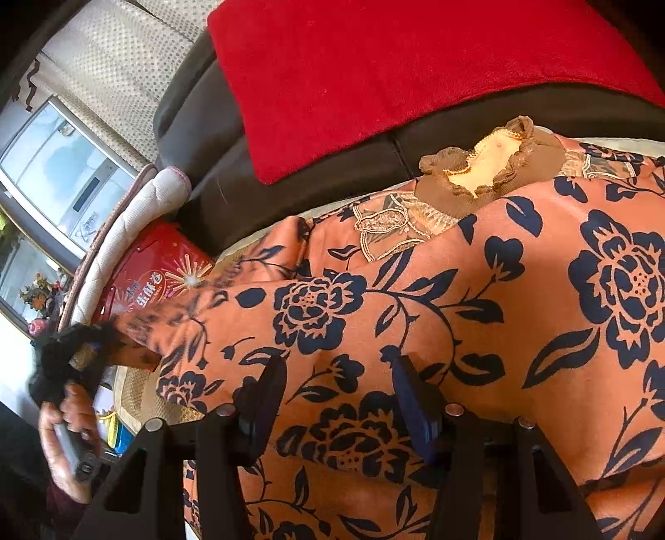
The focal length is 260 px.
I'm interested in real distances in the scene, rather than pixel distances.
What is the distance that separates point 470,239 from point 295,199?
32.3 cm

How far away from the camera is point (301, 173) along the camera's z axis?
35.4cm

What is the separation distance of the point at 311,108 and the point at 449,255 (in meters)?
0.292

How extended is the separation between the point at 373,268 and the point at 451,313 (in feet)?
0.175

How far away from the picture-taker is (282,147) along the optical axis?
1.105ft

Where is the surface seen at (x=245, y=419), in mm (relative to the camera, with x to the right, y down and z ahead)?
(-27, 41, 69)

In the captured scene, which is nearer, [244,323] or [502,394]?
[502,394]

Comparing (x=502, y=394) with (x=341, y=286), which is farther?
(x=341, y=286)

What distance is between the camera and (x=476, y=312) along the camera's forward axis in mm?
102

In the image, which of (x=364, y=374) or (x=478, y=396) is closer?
(x=478, y=396)

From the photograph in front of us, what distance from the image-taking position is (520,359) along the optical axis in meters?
0.082

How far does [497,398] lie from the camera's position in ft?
0.271

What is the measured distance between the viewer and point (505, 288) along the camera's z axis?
0.317 feet

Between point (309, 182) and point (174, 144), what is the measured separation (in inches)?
20.10

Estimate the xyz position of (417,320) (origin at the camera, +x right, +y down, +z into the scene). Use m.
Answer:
(0.041, 0.015, 0.119)

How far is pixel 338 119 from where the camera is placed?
27.5 cm

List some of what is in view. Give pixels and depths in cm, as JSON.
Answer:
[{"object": "red box", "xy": [158, 278], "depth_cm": 48.7}]

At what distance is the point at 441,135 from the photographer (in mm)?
236
